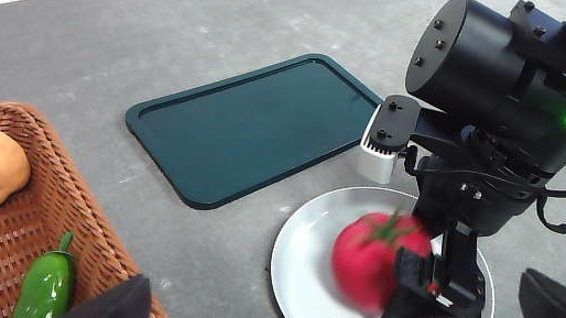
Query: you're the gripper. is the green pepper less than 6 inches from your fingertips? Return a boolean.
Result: false
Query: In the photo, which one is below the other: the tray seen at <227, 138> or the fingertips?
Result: the fingertips
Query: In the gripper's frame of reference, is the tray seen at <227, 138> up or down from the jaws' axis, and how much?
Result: down: 3.4 inches
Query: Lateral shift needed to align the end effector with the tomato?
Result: right: 0.9 inches
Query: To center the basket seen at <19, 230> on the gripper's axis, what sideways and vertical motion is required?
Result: left: 10.1 inches and down: 4.7 inches
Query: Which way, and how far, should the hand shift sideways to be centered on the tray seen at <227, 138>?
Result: left: 4.6 inches
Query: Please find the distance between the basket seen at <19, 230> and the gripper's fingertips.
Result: 15.1 inches
